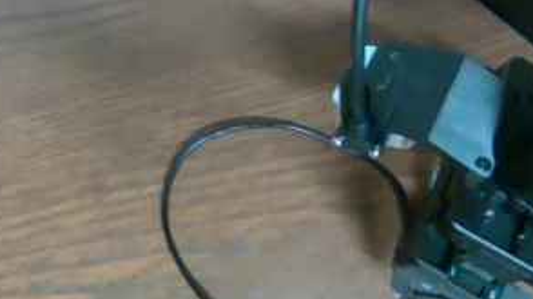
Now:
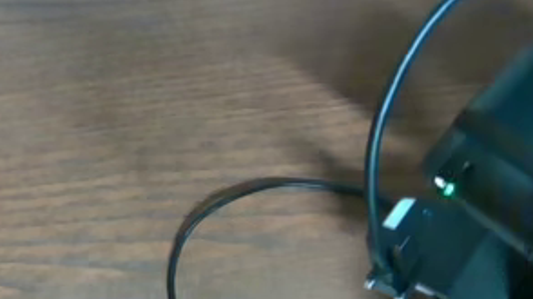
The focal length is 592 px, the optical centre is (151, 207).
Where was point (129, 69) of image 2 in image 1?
[75, 95]
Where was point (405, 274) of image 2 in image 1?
moved
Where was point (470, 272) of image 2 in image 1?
moved
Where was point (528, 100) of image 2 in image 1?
moved
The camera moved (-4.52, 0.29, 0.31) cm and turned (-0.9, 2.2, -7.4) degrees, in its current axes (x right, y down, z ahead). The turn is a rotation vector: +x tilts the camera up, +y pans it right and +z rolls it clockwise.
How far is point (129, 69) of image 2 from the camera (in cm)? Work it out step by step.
In image 1: (75, 95)
Lens distortion: small
Without the rotation = (75, 95) rotated by (0.9, -2.2, 7.4) degrees = (67, 74)
Shift in x = 67 - 129 = -62 px
Pixels from centre = 67 - 151 = -84 px
Depth = (focal length · move right - pixels from centre · move ahead) / shift = (592 · (-4.52) - (-84) · 0.31) / (-62) = (-2675.84 - (-26.04)) / (-62) = -2649.8 / (-62) = 42.7 cm
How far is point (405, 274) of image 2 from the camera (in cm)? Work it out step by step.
In image 1: it moved, so can't triangulate
Estimated depth ≈ 30.9 cm
